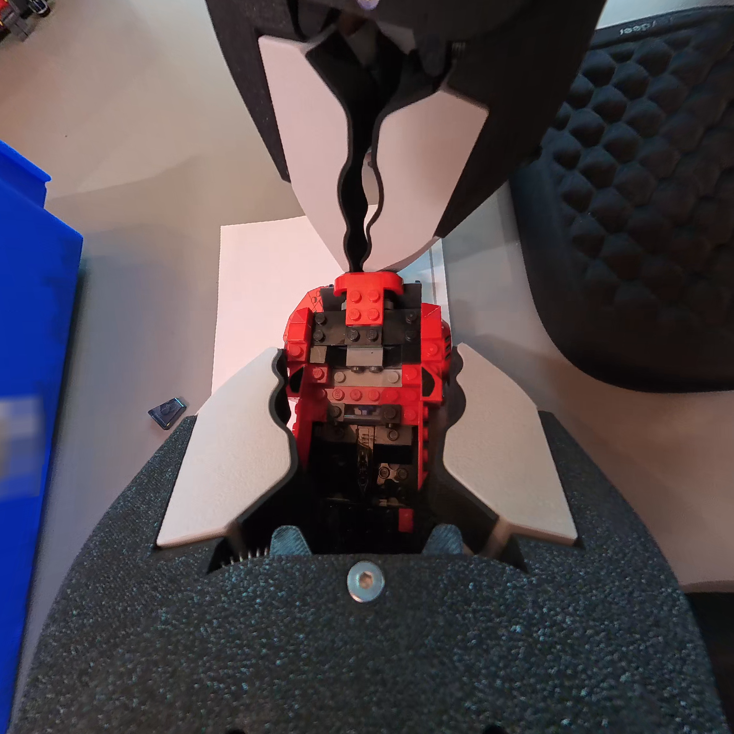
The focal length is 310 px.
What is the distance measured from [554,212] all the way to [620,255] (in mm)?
33

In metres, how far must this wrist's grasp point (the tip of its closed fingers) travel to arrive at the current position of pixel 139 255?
0.17

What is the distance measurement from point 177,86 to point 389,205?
247 millimetres

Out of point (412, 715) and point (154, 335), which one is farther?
point (154, 335)

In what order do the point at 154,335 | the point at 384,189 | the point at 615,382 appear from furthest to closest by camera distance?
the point at 154,335 → the point at 615,382 → the point at 384,189

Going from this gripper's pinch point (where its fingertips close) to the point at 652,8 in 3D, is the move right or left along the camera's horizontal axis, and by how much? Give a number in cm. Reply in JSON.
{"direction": "right", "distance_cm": 16.0}

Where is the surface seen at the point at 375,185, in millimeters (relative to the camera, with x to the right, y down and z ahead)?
(5, -105, 178)

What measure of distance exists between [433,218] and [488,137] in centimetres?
2.8

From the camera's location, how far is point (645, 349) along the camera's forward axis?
0.12 metres

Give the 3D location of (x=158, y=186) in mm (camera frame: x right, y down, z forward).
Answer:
(-142, -123, 210)

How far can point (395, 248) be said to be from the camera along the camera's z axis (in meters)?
0.12

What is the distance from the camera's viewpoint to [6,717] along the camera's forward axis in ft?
0.47

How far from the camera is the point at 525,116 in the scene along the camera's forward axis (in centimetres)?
7.1

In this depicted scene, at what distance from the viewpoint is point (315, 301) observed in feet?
0.49

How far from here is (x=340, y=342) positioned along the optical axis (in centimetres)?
13.5

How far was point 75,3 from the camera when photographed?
0.28 m

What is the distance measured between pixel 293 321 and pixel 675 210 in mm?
166

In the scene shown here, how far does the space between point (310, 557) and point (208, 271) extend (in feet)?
0.60

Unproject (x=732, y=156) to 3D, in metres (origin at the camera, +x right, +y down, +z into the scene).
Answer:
(0.151, -0.087, 0.127)

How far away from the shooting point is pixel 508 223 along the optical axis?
0.523 feet

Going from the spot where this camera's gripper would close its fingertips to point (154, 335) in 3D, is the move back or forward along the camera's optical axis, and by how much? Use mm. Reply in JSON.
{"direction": "forward", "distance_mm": 39}

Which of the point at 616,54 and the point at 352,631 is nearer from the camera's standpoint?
the point at 352,631

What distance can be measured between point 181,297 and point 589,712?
0.22 meters

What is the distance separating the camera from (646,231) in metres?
0.13

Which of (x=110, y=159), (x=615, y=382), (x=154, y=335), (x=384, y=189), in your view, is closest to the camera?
(x=384, y=189)

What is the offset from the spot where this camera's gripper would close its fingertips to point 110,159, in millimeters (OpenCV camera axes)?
(-186, -142, 79)

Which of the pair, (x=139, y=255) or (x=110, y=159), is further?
(x=110, y=159)
